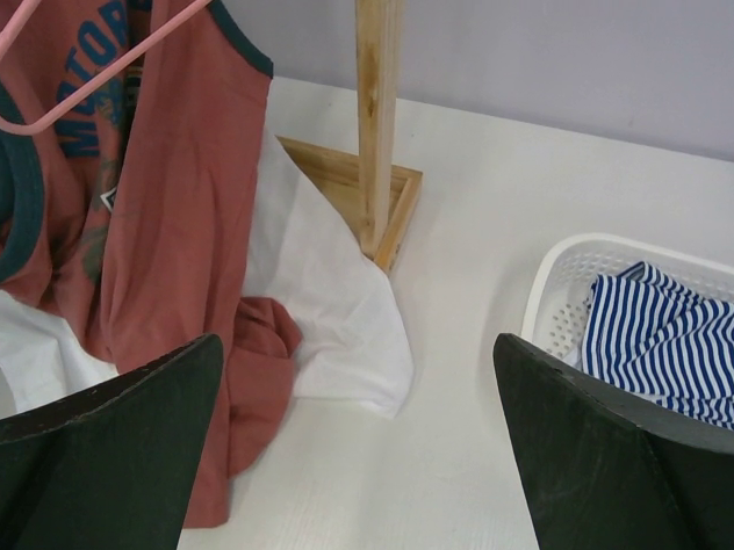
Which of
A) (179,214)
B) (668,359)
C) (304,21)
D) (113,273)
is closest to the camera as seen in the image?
(113,273)

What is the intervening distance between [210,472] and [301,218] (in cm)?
27.3

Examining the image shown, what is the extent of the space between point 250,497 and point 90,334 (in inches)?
8.42

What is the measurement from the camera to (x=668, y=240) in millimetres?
583

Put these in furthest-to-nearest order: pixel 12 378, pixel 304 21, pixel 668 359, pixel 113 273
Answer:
pixel 304 21
pixel 668 359
pixel 12 378
pixel 113 273

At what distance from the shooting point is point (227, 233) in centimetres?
44.7

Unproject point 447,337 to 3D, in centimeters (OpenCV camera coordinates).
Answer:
(9.2, 7.1, 51.7)

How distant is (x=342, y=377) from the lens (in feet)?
1.537

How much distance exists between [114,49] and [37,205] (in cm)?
12.4

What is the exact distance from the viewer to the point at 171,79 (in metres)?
0.373

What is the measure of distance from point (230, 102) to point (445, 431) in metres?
0.383

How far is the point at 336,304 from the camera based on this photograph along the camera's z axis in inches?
18.68

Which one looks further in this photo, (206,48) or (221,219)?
(221,219)

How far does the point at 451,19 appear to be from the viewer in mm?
608

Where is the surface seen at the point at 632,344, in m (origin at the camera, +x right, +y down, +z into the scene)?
(0.281, 0.073, 0.476)

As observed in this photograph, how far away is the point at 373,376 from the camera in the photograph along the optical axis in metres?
0.463

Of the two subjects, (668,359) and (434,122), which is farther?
(434,122)

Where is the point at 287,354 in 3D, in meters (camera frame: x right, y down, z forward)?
(-0.082, 0.082, 0.468)

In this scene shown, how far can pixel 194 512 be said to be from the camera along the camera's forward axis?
1.322 feet

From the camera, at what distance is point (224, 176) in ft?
1.436

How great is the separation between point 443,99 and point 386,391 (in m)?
0.479

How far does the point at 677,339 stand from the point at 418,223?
0.318m
